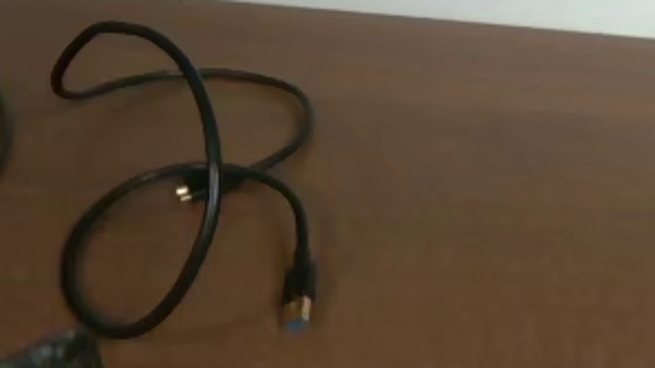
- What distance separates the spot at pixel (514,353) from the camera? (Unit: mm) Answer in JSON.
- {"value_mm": 316}
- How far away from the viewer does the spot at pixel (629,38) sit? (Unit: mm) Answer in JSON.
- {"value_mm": 596}
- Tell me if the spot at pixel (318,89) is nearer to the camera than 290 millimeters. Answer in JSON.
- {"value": false}
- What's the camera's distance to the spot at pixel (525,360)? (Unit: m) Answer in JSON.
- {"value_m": 0.31}
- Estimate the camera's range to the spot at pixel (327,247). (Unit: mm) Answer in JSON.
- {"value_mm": 374}
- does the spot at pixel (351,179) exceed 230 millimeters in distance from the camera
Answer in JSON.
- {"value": true}
